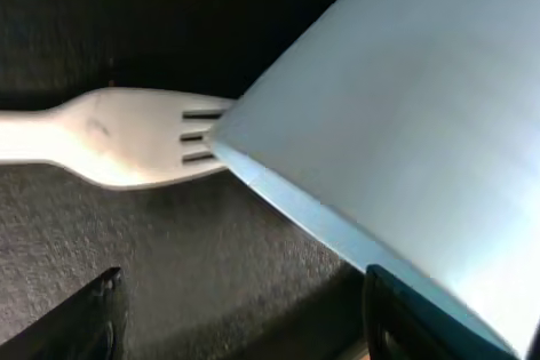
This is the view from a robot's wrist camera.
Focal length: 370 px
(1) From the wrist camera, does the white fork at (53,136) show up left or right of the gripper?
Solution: left
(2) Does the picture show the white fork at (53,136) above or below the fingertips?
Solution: above
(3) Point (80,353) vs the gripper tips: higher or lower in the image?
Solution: lower
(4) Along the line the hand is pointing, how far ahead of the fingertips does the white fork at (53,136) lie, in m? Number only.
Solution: 0.018
